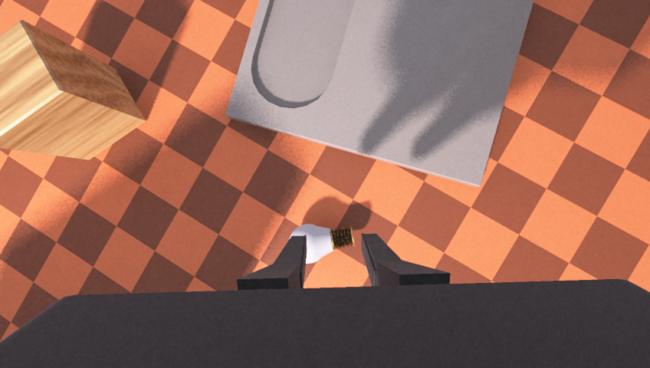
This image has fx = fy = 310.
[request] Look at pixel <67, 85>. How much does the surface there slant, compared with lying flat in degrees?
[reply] 90
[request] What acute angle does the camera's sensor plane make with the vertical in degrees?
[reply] 84
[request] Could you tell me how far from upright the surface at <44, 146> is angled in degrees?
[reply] 0
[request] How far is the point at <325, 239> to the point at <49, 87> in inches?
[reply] 5.7
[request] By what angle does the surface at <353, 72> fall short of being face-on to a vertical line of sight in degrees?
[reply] 0
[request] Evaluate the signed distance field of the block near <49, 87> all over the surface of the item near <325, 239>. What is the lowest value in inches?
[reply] 4.6
